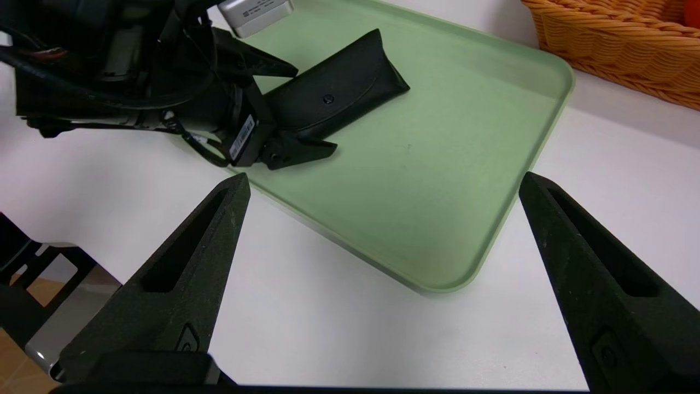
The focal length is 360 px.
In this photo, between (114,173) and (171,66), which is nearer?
(171,66)

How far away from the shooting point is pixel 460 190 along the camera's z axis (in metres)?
0.323

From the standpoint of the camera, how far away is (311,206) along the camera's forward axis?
33.9 cm

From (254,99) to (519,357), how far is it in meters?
0.273

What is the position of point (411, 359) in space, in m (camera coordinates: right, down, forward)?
(0.046, 0.125, 0.275)

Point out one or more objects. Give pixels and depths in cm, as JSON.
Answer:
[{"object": "pouch", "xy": [333, 96], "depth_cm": 34.5}]

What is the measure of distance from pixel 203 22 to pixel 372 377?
0.276m

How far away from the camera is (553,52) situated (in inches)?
13.91

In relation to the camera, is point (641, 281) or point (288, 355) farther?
point (288, 355)

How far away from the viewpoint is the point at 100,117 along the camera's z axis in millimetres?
215

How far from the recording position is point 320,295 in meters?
0.307

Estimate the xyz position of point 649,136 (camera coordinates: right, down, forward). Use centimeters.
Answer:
(26.7, -5.6, 31.6)

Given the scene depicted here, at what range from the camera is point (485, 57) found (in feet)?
1.240

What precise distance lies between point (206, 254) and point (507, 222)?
278mm

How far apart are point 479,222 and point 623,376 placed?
24.9cm

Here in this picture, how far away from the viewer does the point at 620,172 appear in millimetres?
307

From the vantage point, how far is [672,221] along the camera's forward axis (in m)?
0.284

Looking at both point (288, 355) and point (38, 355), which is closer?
point (288, 355)
